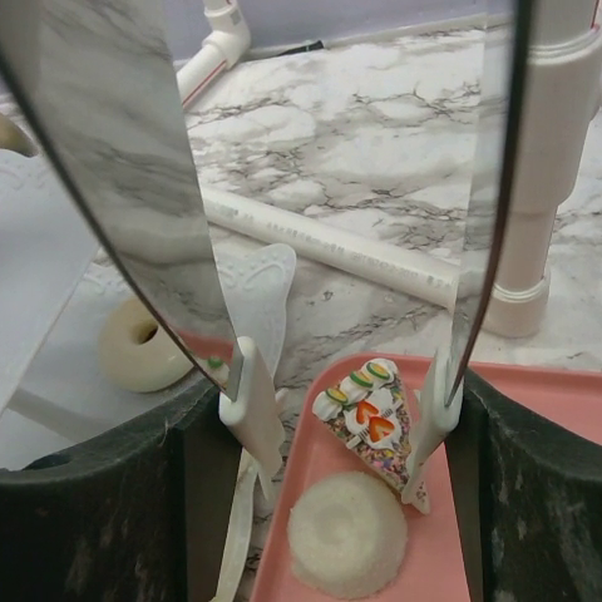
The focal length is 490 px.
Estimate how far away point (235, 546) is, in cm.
25.2
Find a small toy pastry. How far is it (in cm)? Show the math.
Position in the image: (365, 410)
Edge pixels: (352, 451), (409, 394)
Span in pixels = √((409 - 352)² + (451 - 394)²) = 81 px
Real span ≈ 3.9 cm
Distance from the camera = focal length × real span / span in pixels = 490 × 3.9 / 81 = 23.6 cm
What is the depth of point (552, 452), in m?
0.077
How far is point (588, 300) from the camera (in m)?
0.281
